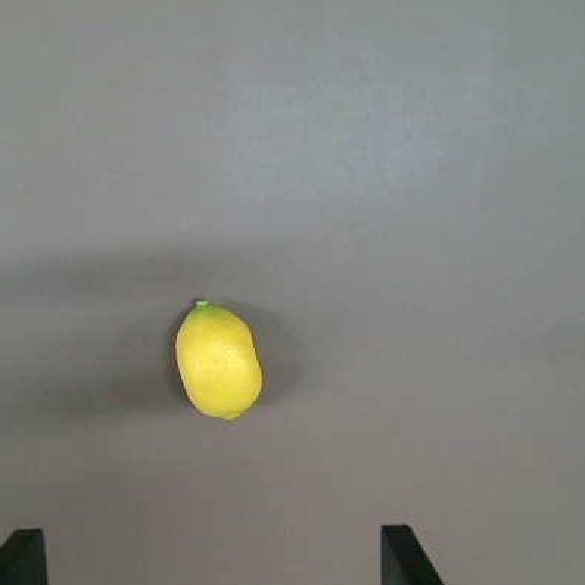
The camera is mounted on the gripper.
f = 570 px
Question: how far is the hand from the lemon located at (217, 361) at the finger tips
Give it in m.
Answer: It measures 0.253 m.

